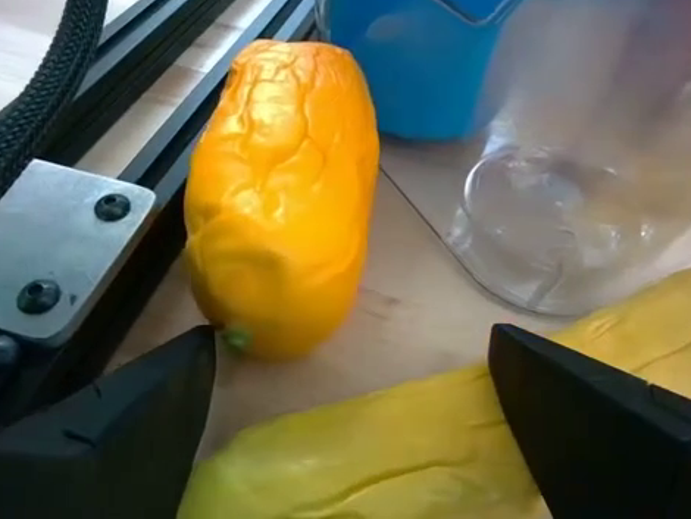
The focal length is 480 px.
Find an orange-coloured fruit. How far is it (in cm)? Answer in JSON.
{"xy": [281, 197], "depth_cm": 9.9}
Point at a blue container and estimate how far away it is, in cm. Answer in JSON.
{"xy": [427, 63], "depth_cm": 15.9}
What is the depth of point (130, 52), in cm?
18.7
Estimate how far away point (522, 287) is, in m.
0.150
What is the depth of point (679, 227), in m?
0.168
